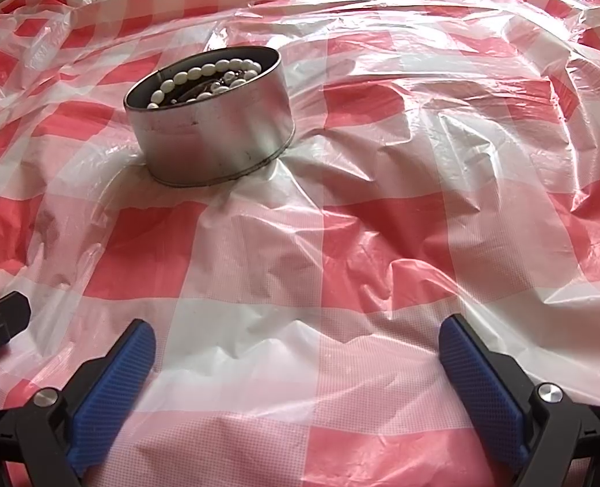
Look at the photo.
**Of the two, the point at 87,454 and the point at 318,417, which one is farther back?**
the point at 318,417

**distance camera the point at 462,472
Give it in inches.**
2.7 inches

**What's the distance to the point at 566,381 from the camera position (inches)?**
3.3 inches

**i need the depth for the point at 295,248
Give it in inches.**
5.8 inches

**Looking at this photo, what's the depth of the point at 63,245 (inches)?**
6.3 inches

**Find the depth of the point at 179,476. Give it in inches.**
2.9 inches

